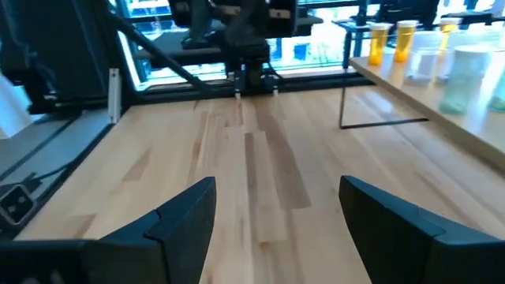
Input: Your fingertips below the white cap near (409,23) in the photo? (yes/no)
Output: Yes.
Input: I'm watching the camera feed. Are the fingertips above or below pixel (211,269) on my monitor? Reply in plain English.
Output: The fingertips appear above pixel (211,269) in the shot.
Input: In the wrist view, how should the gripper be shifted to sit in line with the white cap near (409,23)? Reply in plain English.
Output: The offset is 22.6 cm right and 9.1 cm up.
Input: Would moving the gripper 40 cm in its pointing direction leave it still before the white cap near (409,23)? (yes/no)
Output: No
